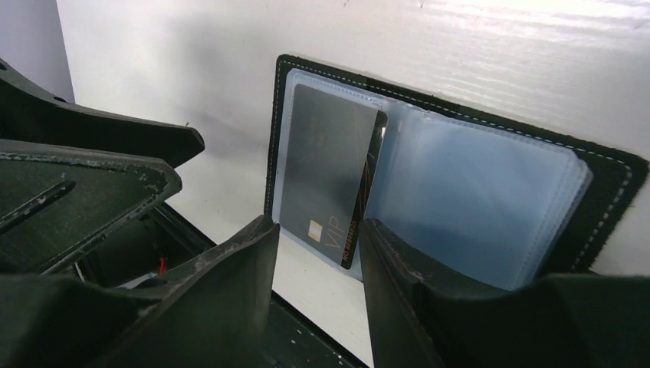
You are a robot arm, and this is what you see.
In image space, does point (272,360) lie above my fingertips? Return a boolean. False.
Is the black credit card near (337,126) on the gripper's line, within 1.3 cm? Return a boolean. false
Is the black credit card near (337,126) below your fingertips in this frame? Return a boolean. False.
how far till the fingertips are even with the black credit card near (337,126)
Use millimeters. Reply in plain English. Along the tool axis, the black credit card near (337,126) sits beyond the tool tip by 41 mm.
